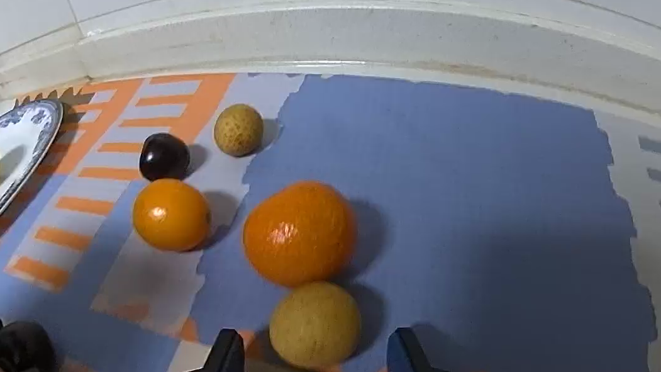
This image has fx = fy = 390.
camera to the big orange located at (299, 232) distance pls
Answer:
4.9 inches
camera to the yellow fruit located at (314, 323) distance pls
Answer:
4.4 inches
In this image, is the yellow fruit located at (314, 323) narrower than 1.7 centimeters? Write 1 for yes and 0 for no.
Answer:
0
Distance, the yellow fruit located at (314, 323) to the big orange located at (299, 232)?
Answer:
1.2 inches
